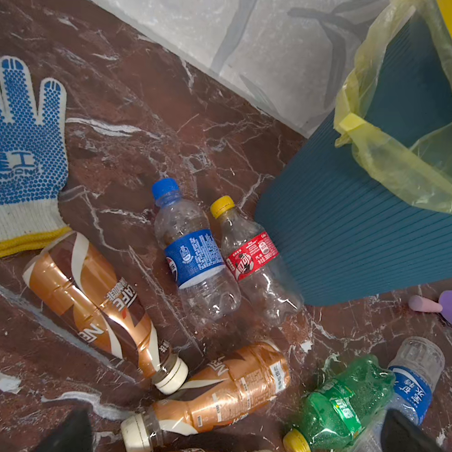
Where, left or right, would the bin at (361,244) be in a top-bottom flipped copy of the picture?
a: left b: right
b
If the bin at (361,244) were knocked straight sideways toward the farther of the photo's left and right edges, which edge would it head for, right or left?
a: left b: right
a
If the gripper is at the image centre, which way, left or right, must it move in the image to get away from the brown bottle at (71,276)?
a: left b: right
b
